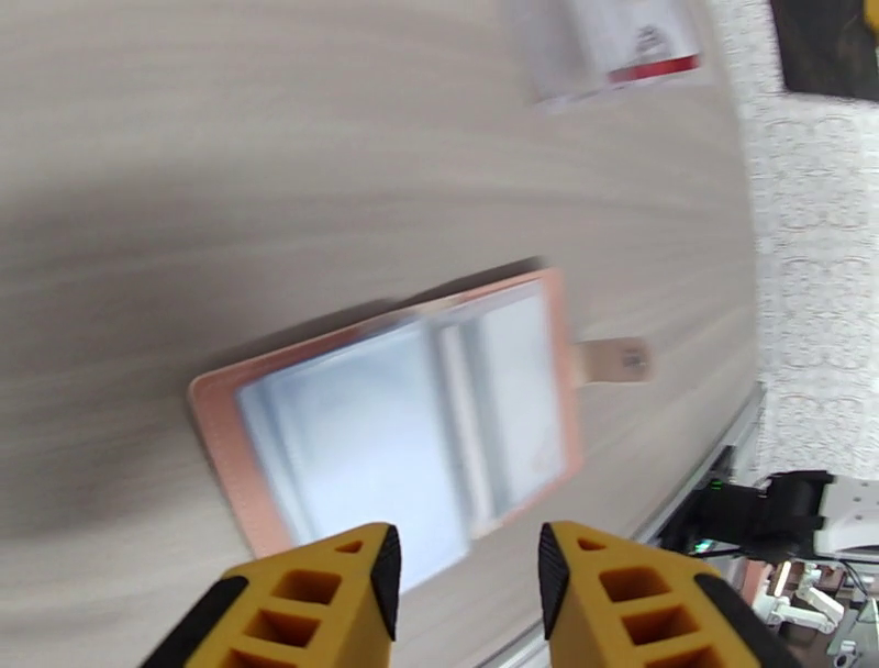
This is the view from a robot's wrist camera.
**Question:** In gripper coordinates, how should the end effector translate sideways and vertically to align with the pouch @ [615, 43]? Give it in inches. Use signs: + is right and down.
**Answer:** (3, -5)

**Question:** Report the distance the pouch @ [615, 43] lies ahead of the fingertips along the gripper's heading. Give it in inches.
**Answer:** 7

